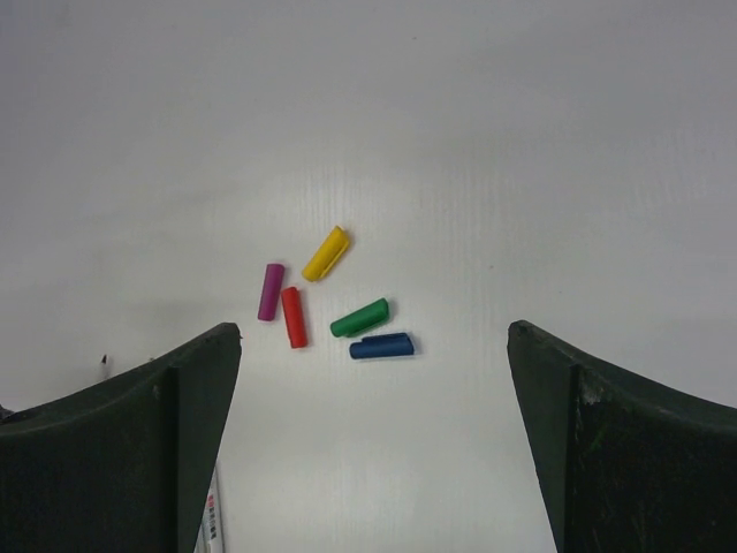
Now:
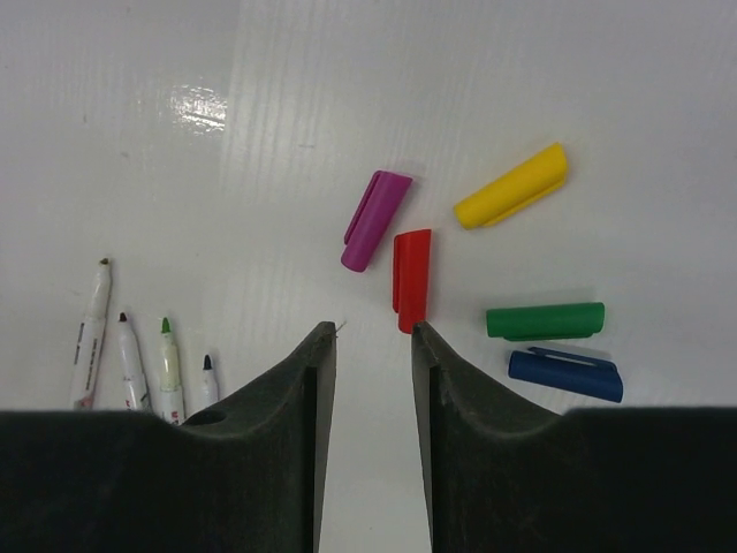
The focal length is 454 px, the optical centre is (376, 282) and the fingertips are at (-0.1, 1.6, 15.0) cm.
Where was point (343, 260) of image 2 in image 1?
[258, 316]
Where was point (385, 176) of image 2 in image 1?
[270, 266]
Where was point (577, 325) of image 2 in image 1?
[375, 315]
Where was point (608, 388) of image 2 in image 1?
[403, 347]
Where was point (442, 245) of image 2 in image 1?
[307, 297]
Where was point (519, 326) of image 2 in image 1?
[348, 326]
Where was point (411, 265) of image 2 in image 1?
[289, 309]
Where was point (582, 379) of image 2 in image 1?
[389, 346]
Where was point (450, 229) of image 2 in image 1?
[308, 286]
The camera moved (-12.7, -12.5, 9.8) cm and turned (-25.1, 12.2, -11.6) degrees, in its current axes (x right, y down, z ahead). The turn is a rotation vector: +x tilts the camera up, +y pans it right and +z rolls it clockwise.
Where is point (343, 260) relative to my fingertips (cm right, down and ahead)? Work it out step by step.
Match in image 1: (258, 316)
Lens distortion: small
Without the rotation = (258, 316) rotated by (25.1, -12.2, 11.6) degrees = (148, 62)
Shift in y = 62 - 260 = -198 px
Pixels from centre = 62 - 282 = -220 px
Depth = (focal length × move down - pixels from centre × move ahead) / shift = (454 × (-12.5) - (-220) × 9.8) / (-198) = (-5675 - (-2156)) / (-198) = -3519 / (-198) = 17.8 cm
Right of the camera = (x - centre x) × depth / focal length = (343 - 376) × 17.8 / 454 = -1.3 cm
Down from the camera = (y - centre y) × depth / focal length = (260 - 282) × 17.8 / 454 = -0.9 cm
Offset = (right, down, depth) - fingertips = (-1.3, -0.9, 17.8) - (-0.1, 1.6, 15.0) = (-1.2, -2.5, 2.8) cm
Would closing now pinch that exact spot? no
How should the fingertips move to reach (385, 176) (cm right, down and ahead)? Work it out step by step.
Match in image 1: (270, 266)
Lens distortion: small
Without the rotation = (270, 266) rotated by (25.1, -12.2, 11.6) degrees = (166, 0)
Shift in x = 166 - 385 = -219 px
Pixels from centre = 166 - 376 = -210 px
Depth = (focal length × move right - pixels from centre × move ahead) / shift = (454 × (-12.7) - (-210) × 9.8) / (-219) = (-5765.8 - (-2058)) / (-219) = -3707.8 / (-219) = 16.9 cm
Right of the camera = (x - centre x) × depth / focal length = (385 - 376) × 16.9 / 454 = 0.3 cm
Down from the camera = (y - centre y) × depth / focal length = (176 - 282) × 16.9 / 454 = -3.9 cm
Offset = (right, down, depth) - fingertips = (0.3, -3.9, 16.9) - (-0.1, 1.6, 15.0) = (0.4, -5.5, 1.9) cm
Would closing now pinch that exact spot? no
